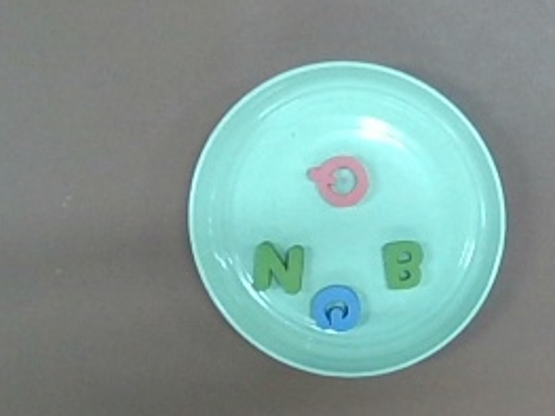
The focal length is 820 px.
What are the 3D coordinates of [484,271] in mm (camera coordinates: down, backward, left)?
(40, -509, -131)

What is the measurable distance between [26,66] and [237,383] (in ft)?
0.792

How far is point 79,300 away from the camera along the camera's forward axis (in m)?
0.579

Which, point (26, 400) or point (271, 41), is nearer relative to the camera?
point (271, 41)

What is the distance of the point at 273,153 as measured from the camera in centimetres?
54.2

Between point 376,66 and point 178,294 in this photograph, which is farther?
point 178,294

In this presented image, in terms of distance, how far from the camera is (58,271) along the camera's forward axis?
579 millimetres

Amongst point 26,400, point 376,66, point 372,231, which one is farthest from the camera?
point 26,400

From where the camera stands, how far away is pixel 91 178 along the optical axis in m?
0.568

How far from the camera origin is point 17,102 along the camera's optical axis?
1.871 ft

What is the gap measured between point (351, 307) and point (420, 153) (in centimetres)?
11.1

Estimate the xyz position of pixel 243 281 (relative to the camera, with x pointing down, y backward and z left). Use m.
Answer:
(0.049, -0.548, 0.021)

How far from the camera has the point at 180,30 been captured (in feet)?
1.798

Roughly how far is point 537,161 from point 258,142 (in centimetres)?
17.9

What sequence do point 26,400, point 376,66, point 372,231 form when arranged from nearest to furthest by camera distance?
1. point 376,66
2. point 372,231
3. point 26,400

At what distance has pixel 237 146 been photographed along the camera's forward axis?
537 millimetres

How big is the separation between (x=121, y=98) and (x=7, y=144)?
0.081 m

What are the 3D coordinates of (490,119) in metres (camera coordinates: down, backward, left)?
(-0.057, -0.520, -0.136)

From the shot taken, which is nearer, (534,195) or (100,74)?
(534,195)

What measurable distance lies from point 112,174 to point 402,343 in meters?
0.217

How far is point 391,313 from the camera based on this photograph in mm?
539

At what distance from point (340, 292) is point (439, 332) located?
7.1 cm

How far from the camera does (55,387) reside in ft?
1.934
